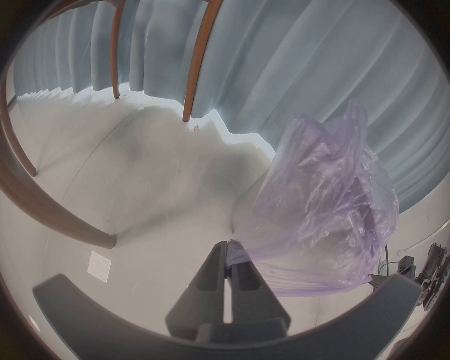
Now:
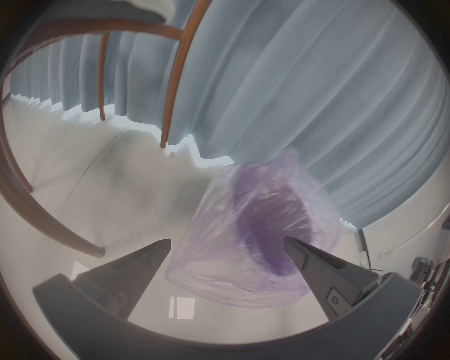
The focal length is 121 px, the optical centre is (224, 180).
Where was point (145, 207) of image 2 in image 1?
[167, 185]
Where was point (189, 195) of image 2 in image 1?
[218, 173]
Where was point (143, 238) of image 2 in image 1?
[166, 222]
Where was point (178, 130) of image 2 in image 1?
[204, 101]
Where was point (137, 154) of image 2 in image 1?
[156, 128]
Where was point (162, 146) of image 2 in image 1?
[184, 120]
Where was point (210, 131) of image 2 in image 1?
[241, 101]
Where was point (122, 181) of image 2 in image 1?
[139, 156]
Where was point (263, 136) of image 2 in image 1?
[299, 108]
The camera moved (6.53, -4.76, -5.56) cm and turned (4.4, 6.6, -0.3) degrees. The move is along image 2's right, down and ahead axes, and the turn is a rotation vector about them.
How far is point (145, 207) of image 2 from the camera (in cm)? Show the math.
Match in image 1: (167, 185)
Lens distortion: too large to triangulate
Depth: about 31.6 cm
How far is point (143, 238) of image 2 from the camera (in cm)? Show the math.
Match in image 1: (166, 222)
Lens distortion: too large to triangulate
Depth: about 26.8 cm
